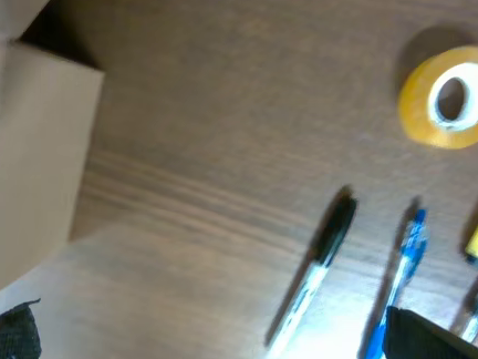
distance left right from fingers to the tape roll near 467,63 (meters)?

Right 0.143 meters

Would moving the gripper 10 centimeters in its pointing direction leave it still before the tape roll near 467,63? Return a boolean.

True

